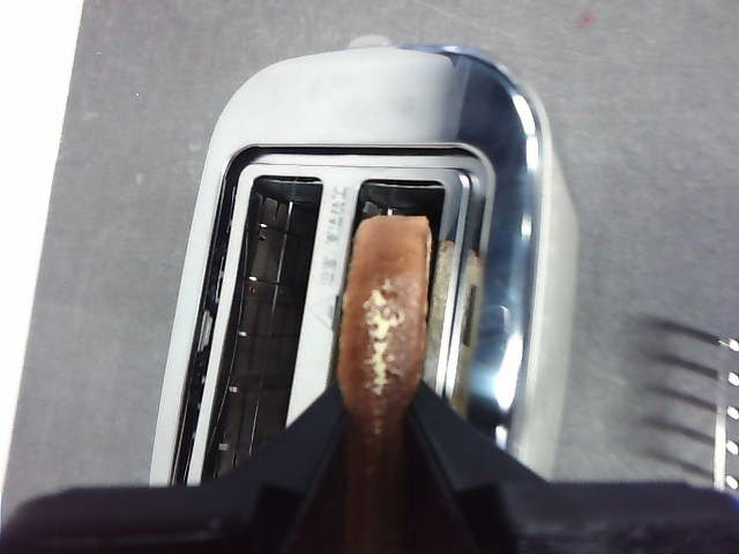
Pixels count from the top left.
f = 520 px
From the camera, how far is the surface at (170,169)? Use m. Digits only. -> 0.506
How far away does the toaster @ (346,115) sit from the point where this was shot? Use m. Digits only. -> 0.214
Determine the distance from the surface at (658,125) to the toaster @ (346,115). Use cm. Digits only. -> 22.4
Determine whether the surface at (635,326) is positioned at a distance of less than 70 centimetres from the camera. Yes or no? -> Yes.
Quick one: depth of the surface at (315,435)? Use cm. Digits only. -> 9.4
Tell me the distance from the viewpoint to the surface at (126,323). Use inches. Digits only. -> 20.0
